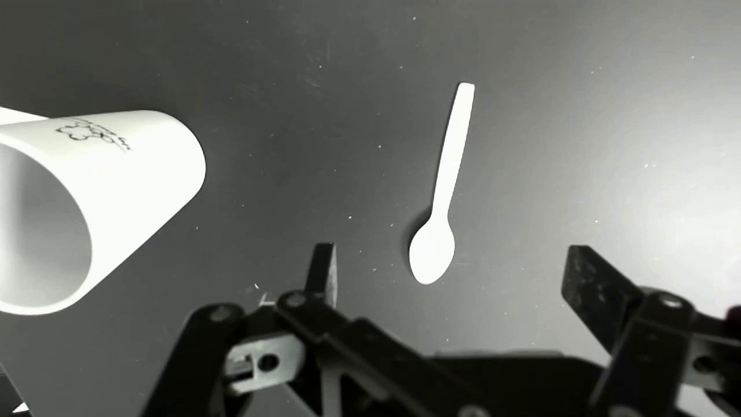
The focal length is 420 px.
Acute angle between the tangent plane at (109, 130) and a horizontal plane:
85°
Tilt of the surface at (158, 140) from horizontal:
83°
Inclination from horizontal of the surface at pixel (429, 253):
1°
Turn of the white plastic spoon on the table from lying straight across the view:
88°
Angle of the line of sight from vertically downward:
21°
